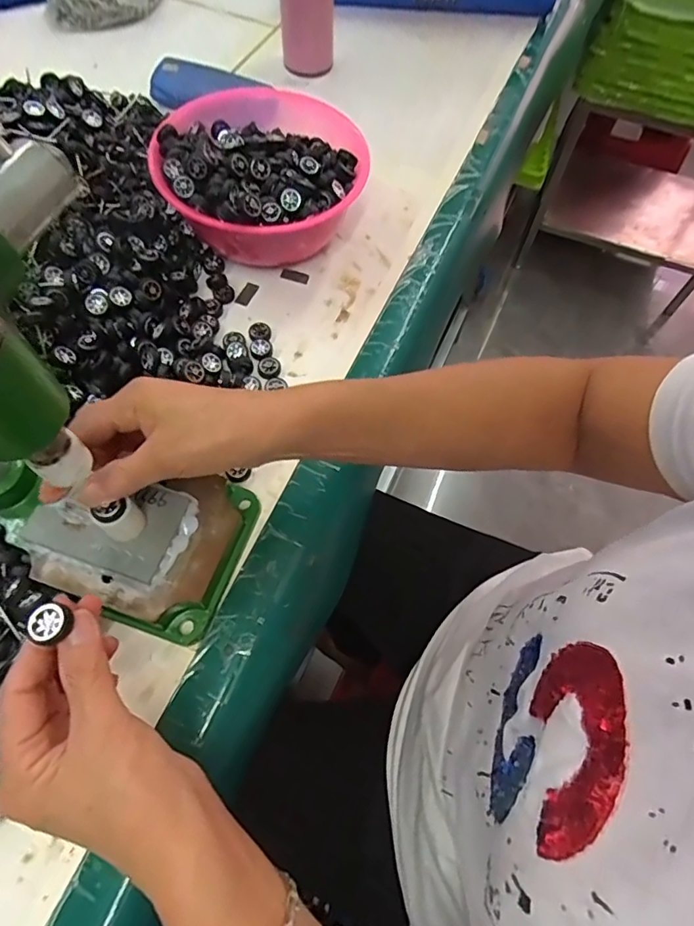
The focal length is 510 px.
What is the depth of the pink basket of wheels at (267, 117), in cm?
49.5
